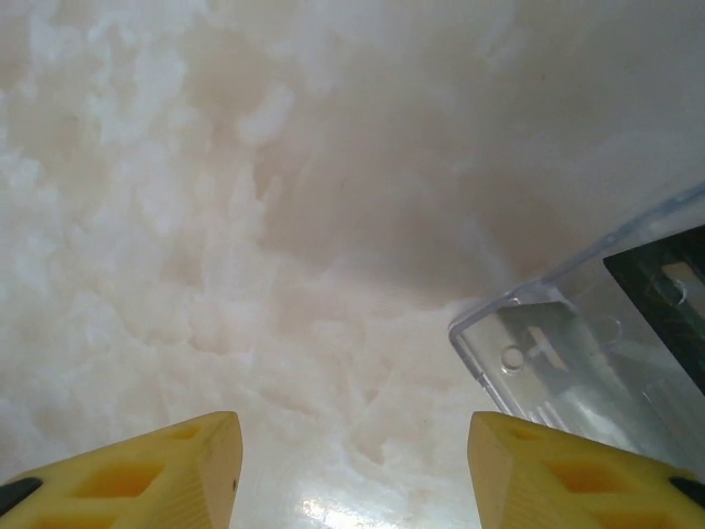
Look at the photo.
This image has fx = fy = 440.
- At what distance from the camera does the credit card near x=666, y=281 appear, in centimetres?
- 11.3 cm.
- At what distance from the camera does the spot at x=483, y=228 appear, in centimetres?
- 13.2 cm.
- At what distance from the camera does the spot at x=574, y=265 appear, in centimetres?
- 12.3 cm.
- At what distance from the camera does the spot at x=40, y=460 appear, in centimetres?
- 20.3 cm.
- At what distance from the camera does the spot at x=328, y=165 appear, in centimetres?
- 15.0 cm.
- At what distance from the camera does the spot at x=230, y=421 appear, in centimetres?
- 8.8 cm.
